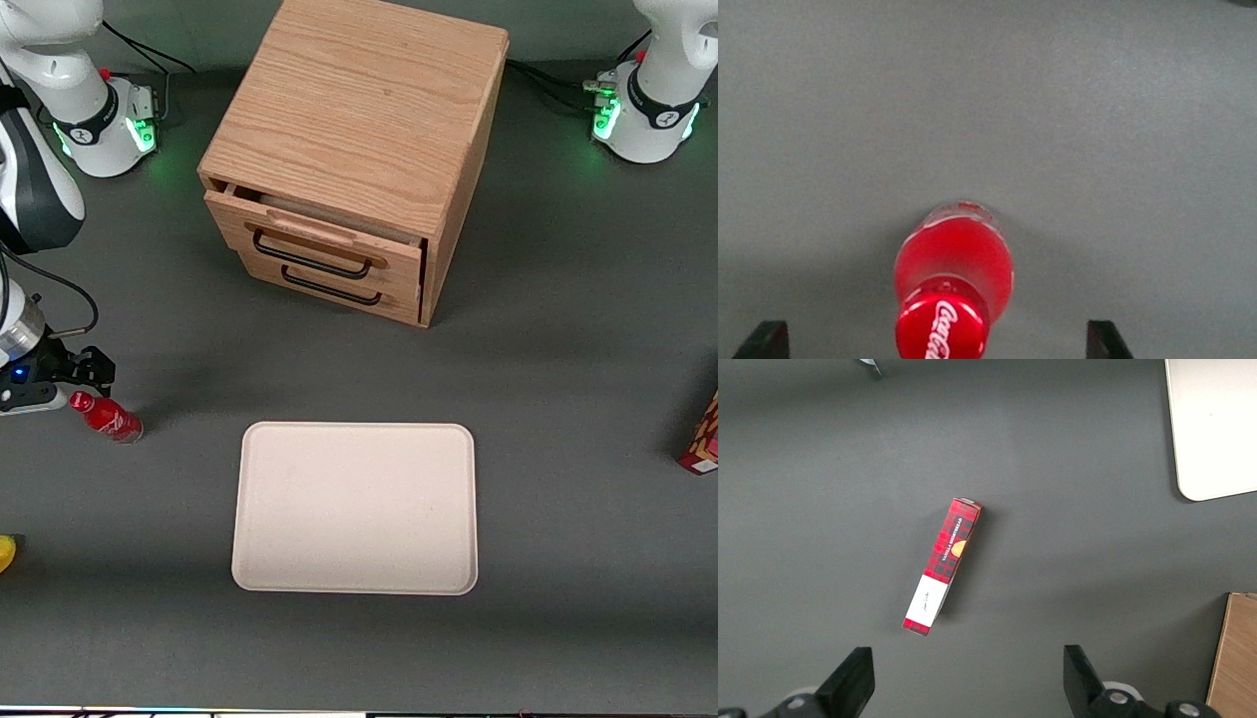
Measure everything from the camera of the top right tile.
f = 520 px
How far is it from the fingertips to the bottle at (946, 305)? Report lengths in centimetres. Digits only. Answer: 1.1
